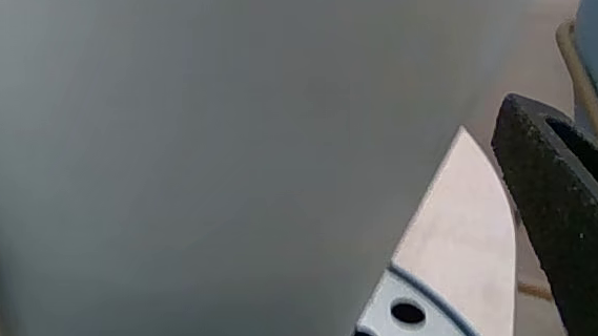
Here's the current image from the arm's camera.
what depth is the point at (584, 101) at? 85.4 centimetres
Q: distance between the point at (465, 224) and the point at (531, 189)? 17.9 centimetres
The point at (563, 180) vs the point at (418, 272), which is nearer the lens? the point at (563, 180)
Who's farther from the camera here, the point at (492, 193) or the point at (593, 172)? the point at (492, 193)
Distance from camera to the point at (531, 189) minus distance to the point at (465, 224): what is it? -17.6 centimetres
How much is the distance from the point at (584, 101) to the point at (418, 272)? 66.0 centimetres
